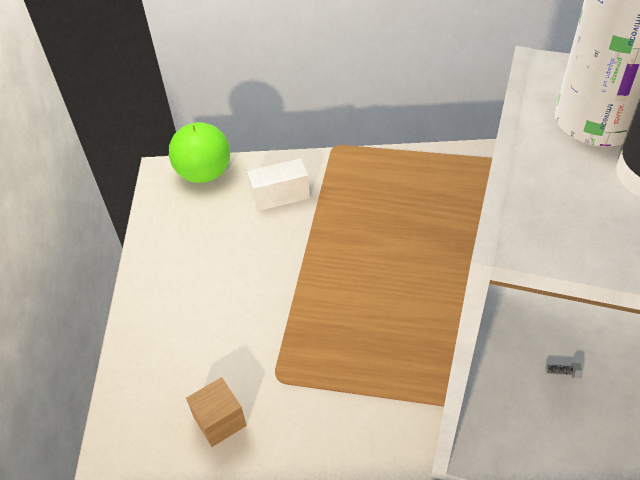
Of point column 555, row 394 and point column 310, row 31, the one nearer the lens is point column 555, row 394.
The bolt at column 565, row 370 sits 0.724 metres from the camera.
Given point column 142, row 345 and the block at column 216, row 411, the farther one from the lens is point column 142, row 345.
